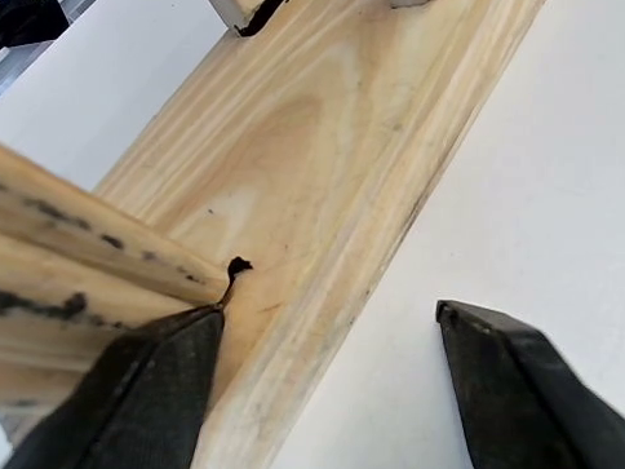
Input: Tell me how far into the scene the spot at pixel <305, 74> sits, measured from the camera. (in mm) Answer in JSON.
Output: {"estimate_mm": 165}
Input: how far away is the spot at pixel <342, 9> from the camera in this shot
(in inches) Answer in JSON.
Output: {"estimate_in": 7.2}
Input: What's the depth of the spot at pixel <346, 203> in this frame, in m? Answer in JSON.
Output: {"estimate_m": 0.107}
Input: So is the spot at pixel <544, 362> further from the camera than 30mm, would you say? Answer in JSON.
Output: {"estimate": true}
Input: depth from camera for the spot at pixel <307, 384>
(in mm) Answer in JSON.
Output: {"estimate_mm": 102}
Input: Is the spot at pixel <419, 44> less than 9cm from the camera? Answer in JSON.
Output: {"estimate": false}
